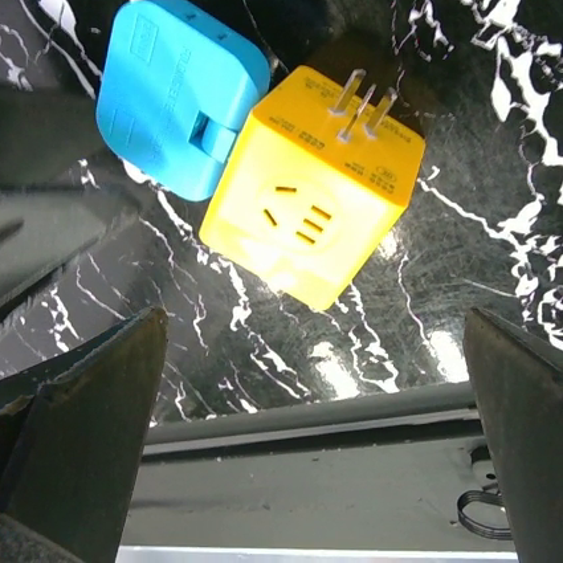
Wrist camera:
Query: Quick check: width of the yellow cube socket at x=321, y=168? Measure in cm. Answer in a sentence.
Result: The width of the yellow cube socket at x=321, y=168 is 5.8 cm.
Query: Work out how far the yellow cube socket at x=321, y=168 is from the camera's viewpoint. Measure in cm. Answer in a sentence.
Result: From the viewpoint of this photo, the yellow cube socket at x=321, y=168 is 16.7 cm away.
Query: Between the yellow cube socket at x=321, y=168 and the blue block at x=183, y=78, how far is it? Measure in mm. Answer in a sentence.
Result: The straight-line distance between the blue block at x=183, y=78 and the yellow cube socket at x=321, y=168 is 59 mm.
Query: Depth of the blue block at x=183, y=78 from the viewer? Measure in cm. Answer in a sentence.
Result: The range from the camera to the blue block at x=183, y=78 is 17.9 cm.
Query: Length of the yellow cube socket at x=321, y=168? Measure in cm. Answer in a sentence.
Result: In the real world, the longest dimension of the yellow cube socket at x=321, y=168 is about 8.5 cm.
